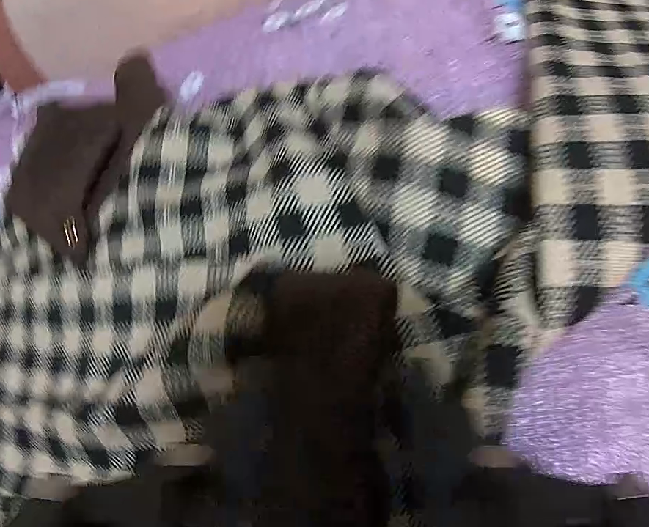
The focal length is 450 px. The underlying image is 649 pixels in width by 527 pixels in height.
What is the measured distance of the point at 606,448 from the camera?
130mm

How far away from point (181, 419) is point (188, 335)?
0.03 meters

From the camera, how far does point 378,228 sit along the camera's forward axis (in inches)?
7.25

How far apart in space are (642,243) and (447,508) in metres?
0.12

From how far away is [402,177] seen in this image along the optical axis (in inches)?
6.96

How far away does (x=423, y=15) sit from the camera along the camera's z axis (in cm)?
26.9

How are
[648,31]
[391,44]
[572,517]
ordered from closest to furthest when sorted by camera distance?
[572,517]
[648,31]
[391,44]

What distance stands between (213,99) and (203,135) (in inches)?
2.94

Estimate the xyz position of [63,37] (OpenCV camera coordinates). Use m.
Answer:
(-0.292, -0.248, 0.394)

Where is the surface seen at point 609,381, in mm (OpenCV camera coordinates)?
(105, 45, 140)

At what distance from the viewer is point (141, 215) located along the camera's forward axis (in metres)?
0.23

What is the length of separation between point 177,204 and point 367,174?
0.326 feet

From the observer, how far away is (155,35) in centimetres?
40.3

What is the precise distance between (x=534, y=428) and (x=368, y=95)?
158mm

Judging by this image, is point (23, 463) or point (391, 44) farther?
point (391, 44)

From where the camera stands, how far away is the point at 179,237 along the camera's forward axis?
21.3 centimetres

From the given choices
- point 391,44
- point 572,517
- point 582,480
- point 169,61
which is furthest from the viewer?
point 169,61

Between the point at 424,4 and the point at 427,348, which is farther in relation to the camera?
the point at 424,4

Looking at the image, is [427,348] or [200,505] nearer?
[200,505]

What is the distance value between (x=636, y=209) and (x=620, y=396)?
0.225 ft

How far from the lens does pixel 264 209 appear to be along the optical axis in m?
0.20

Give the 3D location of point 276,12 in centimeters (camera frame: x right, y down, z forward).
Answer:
(-4.2, -21.4, 34.2)

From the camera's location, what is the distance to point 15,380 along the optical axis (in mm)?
217
